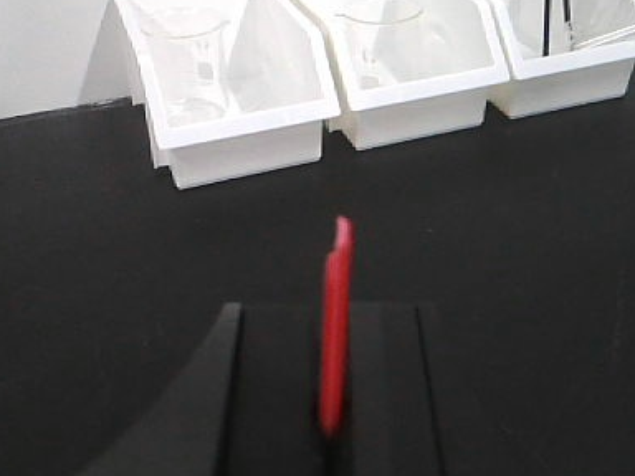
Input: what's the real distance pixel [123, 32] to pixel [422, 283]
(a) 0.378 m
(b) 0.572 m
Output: a
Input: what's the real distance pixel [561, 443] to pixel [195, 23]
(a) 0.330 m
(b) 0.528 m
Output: b
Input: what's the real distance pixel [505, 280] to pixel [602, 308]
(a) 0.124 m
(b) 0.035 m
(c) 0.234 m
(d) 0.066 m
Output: d
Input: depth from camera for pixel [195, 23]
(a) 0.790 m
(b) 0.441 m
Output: a
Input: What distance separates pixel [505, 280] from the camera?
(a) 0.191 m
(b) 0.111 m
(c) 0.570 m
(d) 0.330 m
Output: c
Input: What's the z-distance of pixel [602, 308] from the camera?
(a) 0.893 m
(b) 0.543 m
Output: b
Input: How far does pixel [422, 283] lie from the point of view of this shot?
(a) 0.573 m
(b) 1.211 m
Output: a
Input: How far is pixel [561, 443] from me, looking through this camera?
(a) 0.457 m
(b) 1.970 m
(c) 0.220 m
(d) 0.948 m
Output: a
